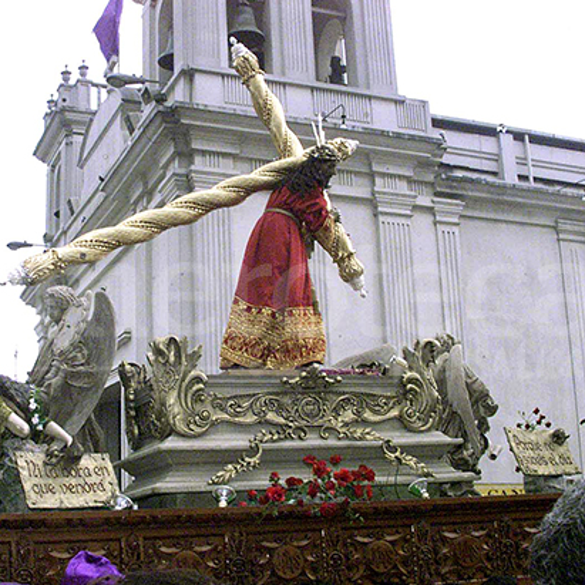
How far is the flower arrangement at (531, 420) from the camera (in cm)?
999.2
